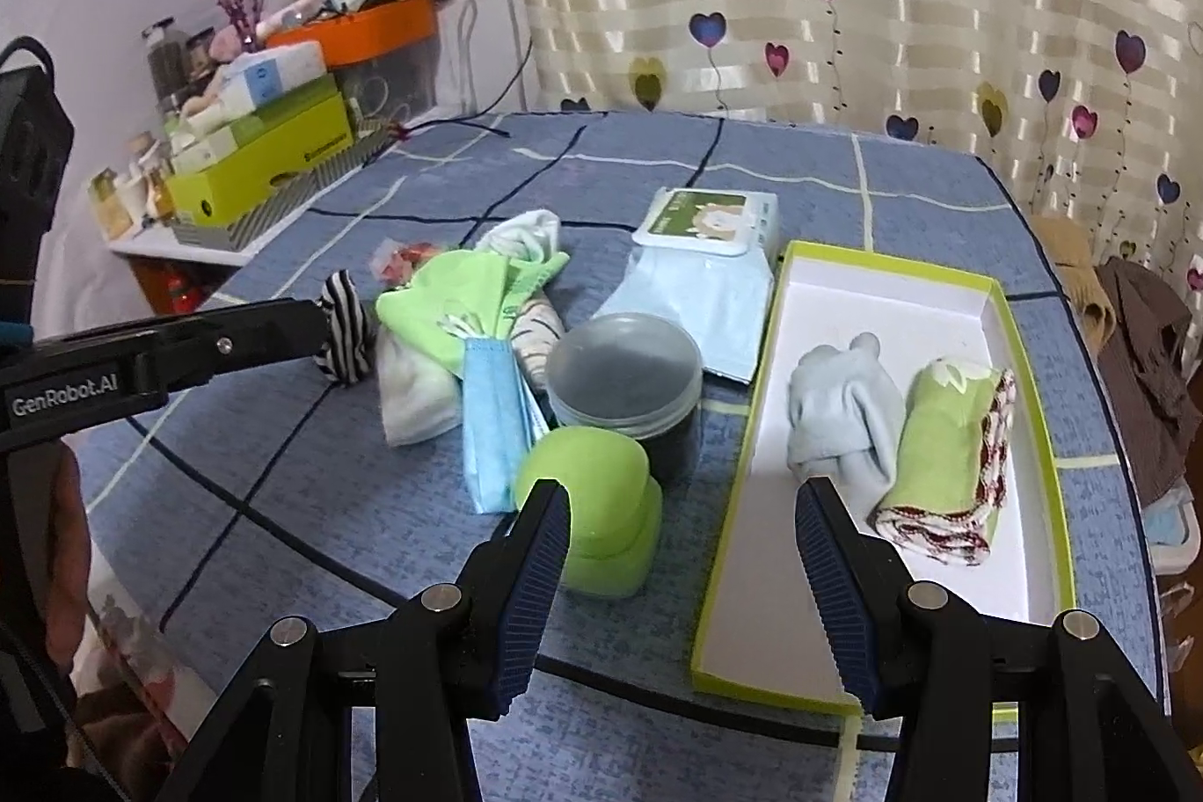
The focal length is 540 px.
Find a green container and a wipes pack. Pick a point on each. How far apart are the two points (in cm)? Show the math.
Green container: pixel (593, 499), depth ≈ 18.6 cm
Wipes pack: pixel (706, 272), depth ≈ 27.9 cm
Gap across the image ≈ 10.4 cm
Depth gap = 27.9 − 18.6 = 9.3 cm
Total distance = √(gap across the image² + depth gap²) = √(10.4² + 9.3²) = 14.0 cm
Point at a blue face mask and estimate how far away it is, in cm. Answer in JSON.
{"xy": [497, 423], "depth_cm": 23.5}
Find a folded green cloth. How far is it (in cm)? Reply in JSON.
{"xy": [944, 456], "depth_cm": 22.3}
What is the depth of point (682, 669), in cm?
19.0
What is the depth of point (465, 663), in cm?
6.5
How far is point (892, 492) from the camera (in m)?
0.215
